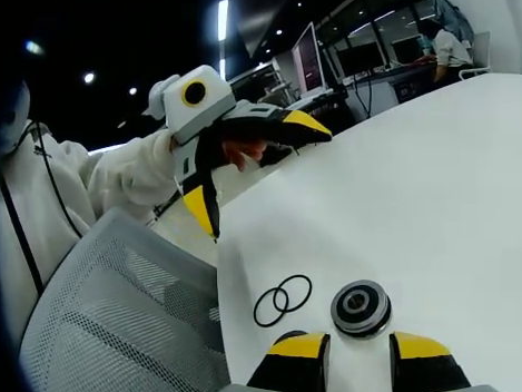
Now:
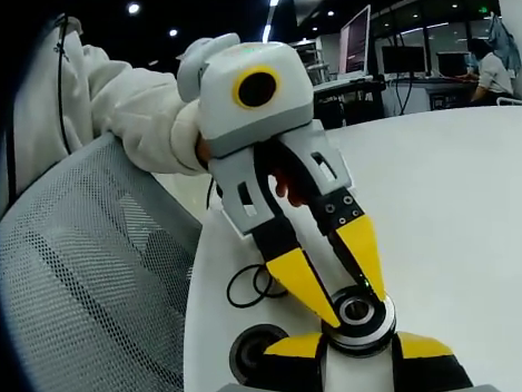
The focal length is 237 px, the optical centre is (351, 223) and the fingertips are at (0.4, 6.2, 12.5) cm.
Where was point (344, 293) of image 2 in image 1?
[345, 290]
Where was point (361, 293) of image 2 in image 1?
[357, 287]
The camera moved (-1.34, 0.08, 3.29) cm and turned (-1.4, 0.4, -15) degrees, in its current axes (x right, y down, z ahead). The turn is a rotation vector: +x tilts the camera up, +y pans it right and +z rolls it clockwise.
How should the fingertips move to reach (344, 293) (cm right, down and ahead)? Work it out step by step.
Same point in image 1: (345, 290)
Lens distortion: small
With the camera's turn undone = (345, 290) rotated by (1.4, -0.4, 15) degrees = (327, 280)
Disparity in x = 327 - 344 = -17 px
Pixels from centre = 327 - 351 = -24 px
Depth = (focal length * move right - pixels from centre * move ahead) / disparity = (237 * (-1.34) - (-24) * 3.29) / (-17) = (-317.58 - (-78.96)) / (-17) = -238.62 / (-17) = 14.0 cm
Right of the camera = (x - centre x) * depth / focal length = (344 - 351) * 14.0 / 237 = -0.4 cm
Down from the camera = (y - centre y) * depth / focal length = (293 - 223) * 14.0 / 237 = 4.1 cm
From the fingertips = (right, down, depth) - fingertips = (-0.4, 4.1, 14.0) - (0.4, 6.2, 12.5) = (-0.8, -2.1, 1.5) cm
Would closing now pinch that exact spot? no
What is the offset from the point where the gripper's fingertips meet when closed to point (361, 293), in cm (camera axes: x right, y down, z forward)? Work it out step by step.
Same point in image 1: (357, 287)
Lens distortion: small
With the camera's turn undone = (357, 287) rotated by (1.4, -0.4, 15) degrees = (339, 280)
Disparity in x = 339 - 361 = -22 px
Pixels from centre = 339 - 351 = -12 px
Depth = (focal length * move right - pixels from centre * move ahead) / disparity = (237 * (-1.34) - (-12) * 3.29) / (-22) = (-317.58 - (-39.48)) / (-22) = -278.1 / (-22) = 12.6 cm
Right of the camera = (x - centre x) * depth / focal length = (361 - 351) * 12.6 / 237 = 0.5 cm
Down from the camera = (y - centre y) * depth / focal length = (293 - 223) * 12.6 / 237 = 3.7 cm
From the fingertips = (right, down, depth) - fingertips = (0.5, 3.7, 12.6) - (0.4, 6.2, 12.5) = (0.1, -2.5, 0.1) cm
Would closing now pinch that exact spot? no
